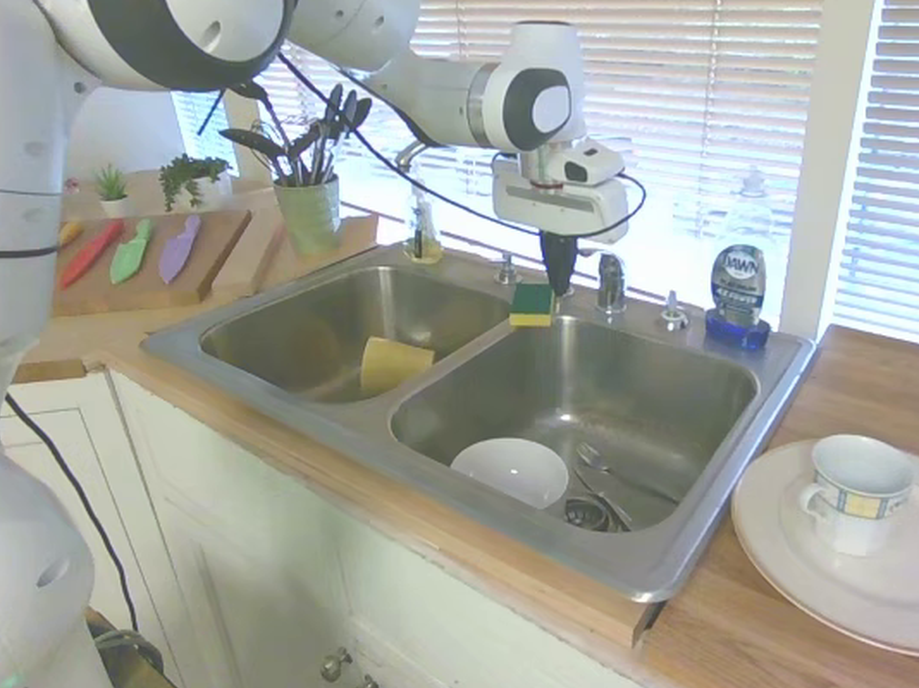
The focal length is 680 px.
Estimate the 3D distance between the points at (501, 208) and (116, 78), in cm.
55.6
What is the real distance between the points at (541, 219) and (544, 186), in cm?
5.5
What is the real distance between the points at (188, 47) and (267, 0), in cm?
5.2
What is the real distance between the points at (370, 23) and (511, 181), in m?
0.387
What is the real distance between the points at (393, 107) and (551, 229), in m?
0.249
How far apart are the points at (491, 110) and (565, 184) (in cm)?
15.2
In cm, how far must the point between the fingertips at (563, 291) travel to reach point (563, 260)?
5.8
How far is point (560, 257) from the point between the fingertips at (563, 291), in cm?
6.0
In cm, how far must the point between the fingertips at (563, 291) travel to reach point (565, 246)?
7.8
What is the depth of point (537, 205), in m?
0.865
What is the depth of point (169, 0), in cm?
33.4
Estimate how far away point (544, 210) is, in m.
0.861
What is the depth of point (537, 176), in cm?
81.1
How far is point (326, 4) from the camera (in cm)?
47.5
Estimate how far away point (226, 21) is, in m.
0.353
